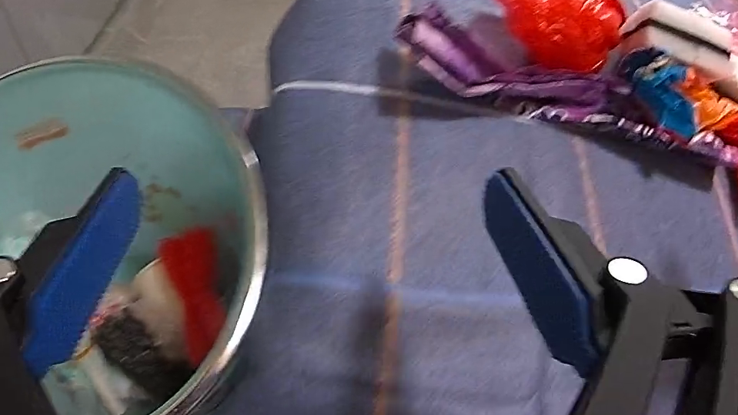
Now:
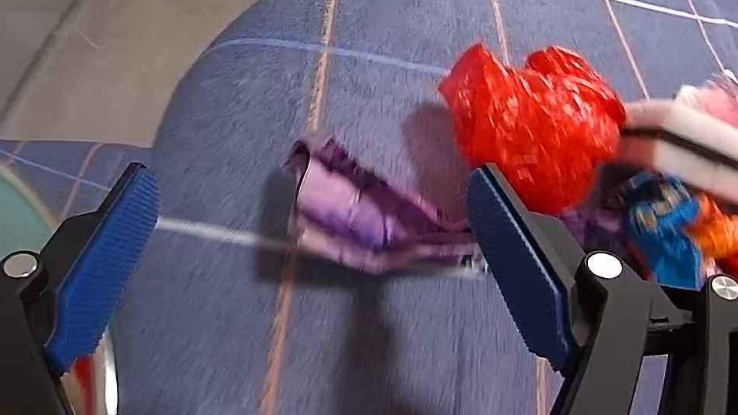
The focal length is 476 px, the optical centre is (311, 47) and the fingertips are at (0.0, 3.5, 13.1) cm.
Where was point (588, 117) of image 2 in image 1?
[597, 4]
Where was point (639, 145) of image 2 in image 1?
[637, 36]
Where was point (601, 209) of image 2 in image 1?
[615, 76]
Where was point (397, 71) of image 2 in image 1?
out of view
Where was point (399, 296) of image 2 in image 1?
[480, 125]
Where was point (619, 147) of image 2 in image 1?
[622, 34]
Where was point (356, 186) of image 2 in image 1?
[449, 38]
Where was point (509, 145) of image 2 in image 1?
[544, 17]
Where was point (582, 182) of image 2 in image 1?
[597, 51]
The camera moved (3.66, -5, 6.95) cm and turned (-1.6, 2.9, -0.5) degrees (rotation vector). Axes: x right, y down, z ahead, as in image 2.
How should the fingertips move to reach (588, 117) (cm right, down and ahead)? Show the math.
Same point in image 1: (597, 4)
Lens distortion: too large to triangulate
Estimated depth ≈ 14.0 cm
Right of the camera ≈ 9.4 cm
Down from the camera ≈ 2.4 cm
From the fingertips = (right, down, depth) - fingertips = (9.4, 2.4, 14.0) - (0.0, 3.5, 13.1) = (9.4, -1.1, 0.9) cm
Would the fingertips close on that exact spot? no
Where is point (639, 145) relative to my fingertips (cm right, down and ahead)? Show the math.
Same point in image 1: (637, 36)
Lens distortion: too large to triangulate
Estimated depth ≈ 14.5 cm
Right of the camera ≈ 12.3 cm
Down from the camera ≈ 3.7 cm
From the fingertips = (right, down, depth) - fingertips = (12.3, 3.7, 14.5) - (0.0, 3.5, 13.1) = (12.3, 0.2, 1.4) cm
Would the fingertips close on that exact spot? no
